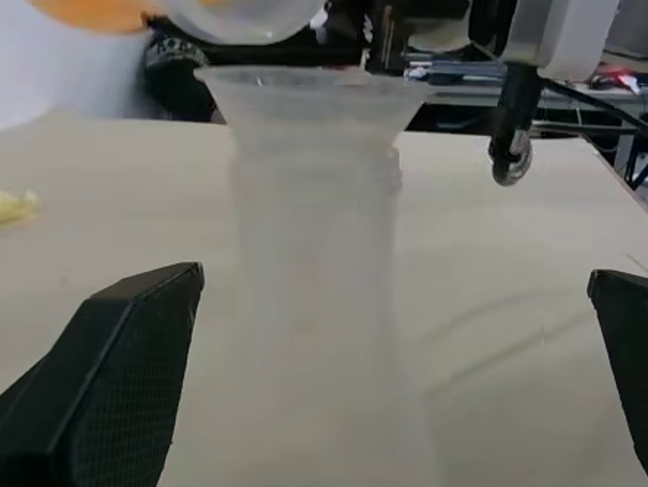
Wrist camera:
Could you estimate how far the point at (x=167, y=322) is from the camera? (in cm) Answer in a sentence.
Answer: The depth of the point at (x=167, y=322) is 8.3 cm.
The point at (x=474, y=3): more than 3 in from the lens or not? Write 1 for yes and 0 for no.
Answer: 1
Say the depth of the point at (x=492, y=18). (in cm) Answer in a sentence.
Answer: From where the picture was taken, the point at (x=492, y=18) is about 17.4 cm away.
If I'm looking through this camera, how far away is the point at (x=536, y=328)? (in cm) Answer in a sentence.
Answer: The camera is separated from the point at (x=536, y=328) by 31.9 cm.
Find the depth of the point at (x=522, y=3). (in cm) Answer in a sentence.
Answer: Looking through the camera, the point at (x=522, y=3) is about 16.3 cm away.
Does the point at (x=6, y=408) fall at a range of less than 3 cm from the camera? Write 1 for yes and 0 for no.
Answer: 0
